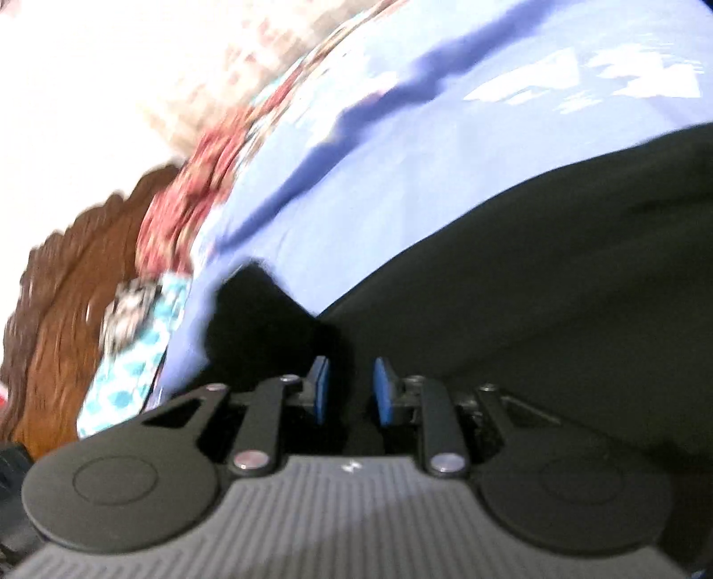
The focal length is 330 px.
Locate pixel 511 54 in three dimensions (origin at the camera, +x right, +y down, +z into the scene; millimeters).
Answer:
(232, -360, 383)

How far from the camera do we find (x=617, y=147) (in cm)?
19.7

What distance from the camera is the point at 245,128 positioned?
3.240 feet

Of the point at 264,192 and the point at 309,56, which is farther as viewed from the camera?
the point at 309,56

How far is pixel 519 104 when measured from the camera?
0.326 metres

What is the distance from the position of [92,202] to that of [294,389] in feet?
5.159

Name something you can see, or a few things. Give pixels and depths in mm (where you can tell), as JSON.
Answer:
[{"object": "pants", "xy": [535, 290]}, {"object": "bedsheet", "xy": [401, 156], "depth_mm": 471}]

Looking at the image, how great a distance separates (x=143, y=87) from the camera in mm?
1200

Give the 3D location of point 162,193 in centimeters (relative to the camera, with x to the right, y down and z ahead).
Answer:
(-81.4, -41.9, 123.3)

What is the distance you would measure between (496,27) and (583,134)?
0.311 m

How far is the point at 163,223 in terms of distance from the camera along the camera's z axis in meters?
1.053

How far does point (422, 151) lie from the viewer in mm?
437

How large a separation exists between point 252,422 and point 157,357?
82.5 cm

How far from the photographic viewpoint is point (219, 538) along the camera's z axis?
3.8 centimetres

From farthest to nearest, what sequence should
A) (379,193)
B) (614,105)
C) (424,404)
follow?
(379,193), (614,105), (424,404)

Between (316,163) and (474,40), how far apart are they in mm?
383

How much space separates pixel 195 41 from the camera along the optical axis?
104.6cm

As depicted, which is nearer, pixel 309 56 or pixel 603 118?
pixel 603 118
